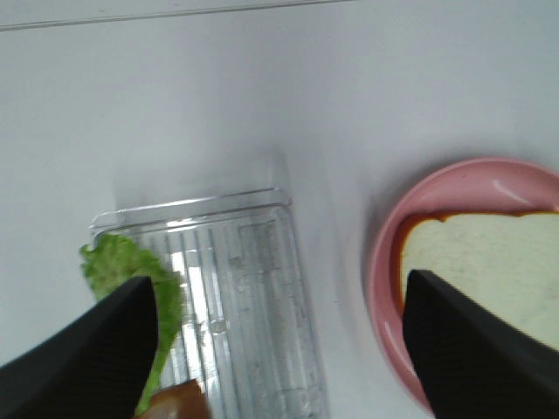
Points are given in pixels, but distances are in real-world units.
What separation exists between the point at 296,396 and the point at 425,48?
29.8 cm

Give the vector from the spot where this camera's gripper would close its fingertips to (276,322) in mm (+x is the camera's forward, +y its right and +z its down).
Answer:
(213, -1, 71)

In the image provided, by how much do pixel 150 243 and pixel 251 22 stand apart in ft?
0.632

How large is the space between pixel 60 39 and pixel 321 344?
0.309 metres

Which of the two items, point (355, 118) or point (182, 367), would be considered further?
point (355, 118)

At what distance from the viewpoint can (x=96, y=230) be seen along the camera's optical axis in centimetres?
32.6

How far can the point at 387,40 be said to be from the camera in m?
0.359

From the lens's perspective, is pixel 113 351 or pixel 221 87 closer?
pixel 113 351

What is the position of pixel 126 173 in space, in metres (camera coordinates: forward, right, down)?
(0.332, -0.116, -0.013)

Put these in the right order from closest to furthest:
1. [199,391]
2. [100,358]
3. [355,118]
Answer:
[100,358], [199,391], [355,118]

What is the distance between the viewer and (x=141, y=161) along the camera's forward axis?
0.333m

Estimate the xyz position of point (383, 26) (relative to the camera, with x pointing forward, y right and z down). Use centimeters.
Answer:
(35.9, 8.7, -13.6)

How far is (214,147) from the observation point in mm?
339

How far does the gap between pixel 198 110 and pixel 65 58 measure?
0.107 metres

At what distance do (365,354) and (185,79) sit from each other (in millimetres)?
258

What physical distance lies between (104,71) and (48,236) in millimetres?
132

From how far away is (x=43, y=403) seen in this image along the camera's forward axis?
2.55 inches

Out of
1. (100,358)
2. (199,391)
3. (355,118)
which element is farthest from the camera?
(355,118)

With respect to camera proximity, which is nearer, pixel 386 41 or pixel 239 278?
pixel 239 278

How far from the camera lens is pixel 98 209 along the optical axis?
0.327 m

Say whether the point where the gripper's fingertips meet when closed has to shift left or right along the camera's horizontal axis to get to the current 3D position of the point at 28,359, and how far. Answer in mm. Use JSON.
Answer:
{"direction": "left", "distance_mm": 45}

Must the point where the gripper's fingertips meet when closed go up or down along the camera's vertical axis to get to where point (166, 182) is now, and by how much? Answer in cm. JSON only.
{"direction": "up", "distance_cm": 3.8}

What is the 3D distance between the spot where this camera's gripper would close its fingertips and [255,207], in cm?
22.0

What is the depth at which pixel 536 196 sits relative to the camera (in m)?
0.344

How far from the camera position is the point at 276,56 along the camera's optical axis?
1.144 feet

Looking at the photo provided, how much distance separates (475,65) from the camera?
1.197 feet

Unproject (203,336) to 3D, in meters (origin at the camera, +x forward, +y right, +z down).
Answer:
(0.329, -0.057, 0.111)
